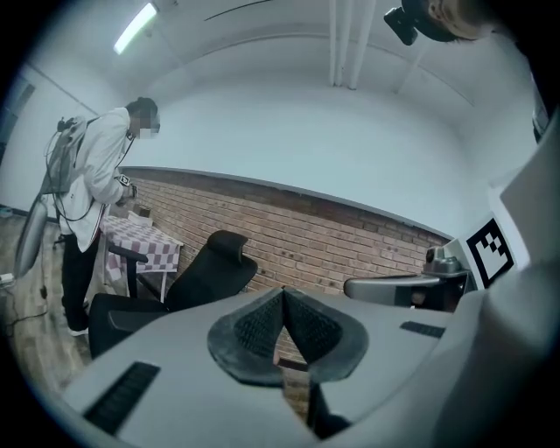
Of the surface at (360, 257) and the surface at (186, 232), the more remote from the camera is the surface at (186, 232).
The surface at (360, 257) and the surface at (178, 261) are 156.0 cm apart.
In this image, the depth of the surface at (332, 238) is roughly 91.0 cm.
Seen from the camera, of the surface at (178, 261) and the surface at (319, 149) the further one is the surface at (178, 261).
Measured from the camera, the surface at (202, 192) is 112.7 cm away.
